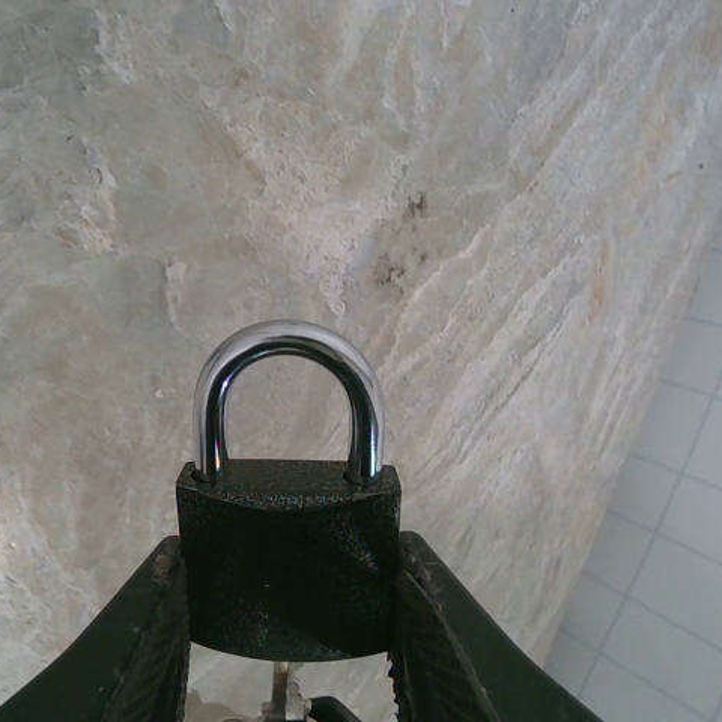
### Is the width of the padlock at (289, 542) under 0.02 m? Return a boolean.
False

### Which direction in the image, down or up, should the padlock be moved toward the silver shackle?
Up

